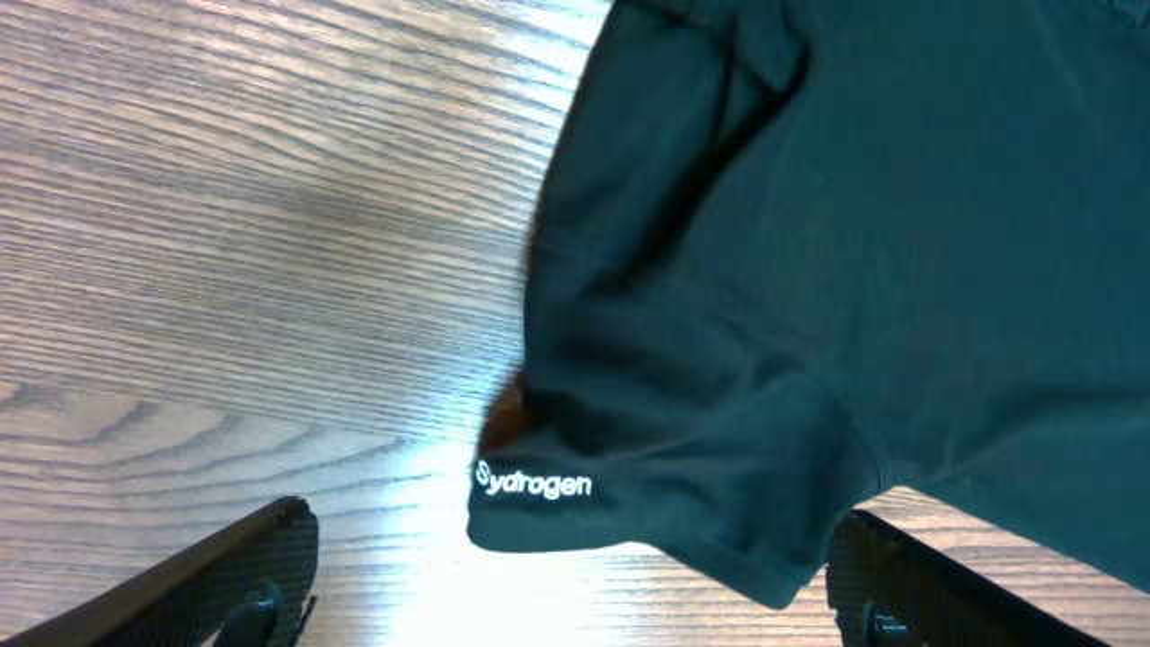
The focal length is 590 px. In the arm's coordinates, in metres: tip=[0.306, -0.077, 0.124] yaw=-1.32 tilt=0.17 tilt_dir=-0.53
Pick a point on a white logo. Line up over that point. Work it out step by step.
White logo: at (552, 486)
Going straight down, the gripper lands at: (532, 304)
Offset right in the picture ≈ 0.006 m
Offset up in the picture ≈ -0.074 m
Picture right, in the arm's axes = (cos(yaw), sin(yaw)) = (cos(-1.32), sin(-1.32)) = (0.248, -0.969)
Picture up, in the arm's axes = (-sin(yaw), cos(yaw)) = (0.969, 0.248)
Move = offset right · picture right + offset up · picture up = 0.006 · (0.248, -0.969) + (-0.074) · (0.969, 0.248) = (-0.070, -0.024) m
Target = tip + move = (0.306, -0.077) + (-0.070, -0.024) = (0.236, -0.101) m
Distance to move = √((-0.070)² + (-0.024)²) = 0.074 m
Already lined up (within 0.02 m)? 0.074 ≥ 0.02, so no
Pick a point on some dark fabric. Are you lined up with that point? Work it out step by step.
Dark fabric: at (836, 322)
Going straight down, the gripper lands at: (532, 304)
Offset right in the picture ≈ 0.124 m
Offset up in the picture ≈ -0.013 m
Picture right, in the arm's axes = (cos(yaw), sin(yaw)) = (cos(-1.32), sin(-1.32)) = (0.248, -0.969)
Picture up, in the arm's axes = (-sin(yaw), cos(yaw)) = (0.969, 0.248)
Move = offset right · picture right + offset up · picture up = 0.124 · (0.248, -0.969) + (-0.013) · (0.969, 0.248) = (0.018, -0.123) m
Target = tip + move = (0.306, -0.077) + (0.018, -0.123) = (0.324, -0.200) m
Distance to move = √(0.018² + (-0.123)²) = 0.124 m
Lined up (within 0.02 m)? 0.124 ≥ 0.02, so no
